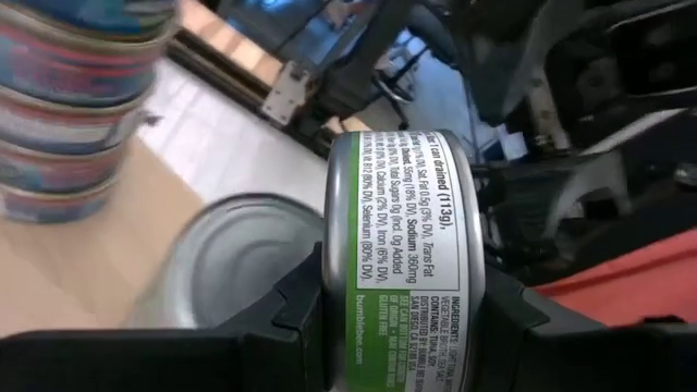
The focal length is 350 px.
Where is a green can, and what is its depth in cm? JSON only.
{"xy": [403, 268], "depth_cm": 7.6}
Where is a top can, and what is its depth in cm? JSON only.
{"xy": [124, 20], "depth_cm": 13.6}
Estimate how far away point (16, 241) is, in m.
0.222
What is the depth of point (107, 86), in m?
0.156
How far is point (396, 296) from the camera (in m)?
0.075
